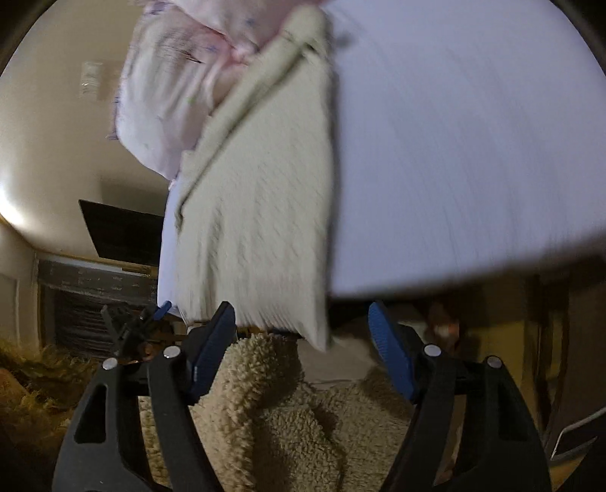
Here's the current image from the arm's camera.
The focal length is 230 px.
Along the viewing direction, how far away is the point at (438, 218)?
About 0.103m.
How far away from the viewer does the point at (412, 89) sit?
About 0.117m.
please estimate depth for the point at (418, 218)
About 0.112m.
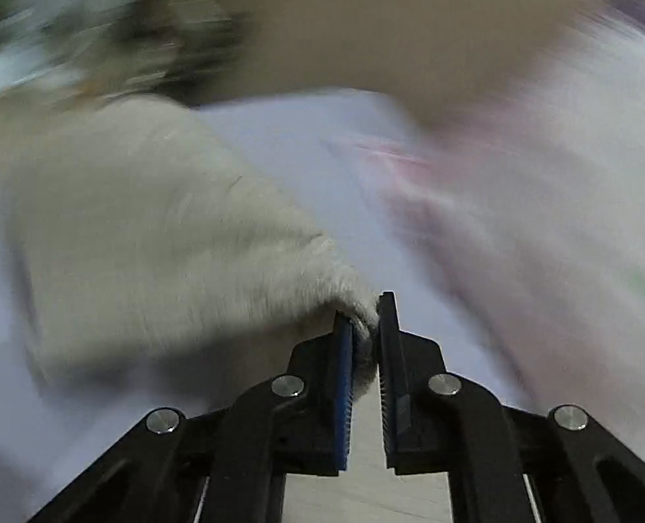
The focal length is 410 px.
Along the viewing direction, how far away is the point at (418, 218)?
About 0.269m.
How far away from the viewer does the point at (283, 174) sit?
About 0.221m.
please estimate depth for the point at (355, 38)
About 0.417m.
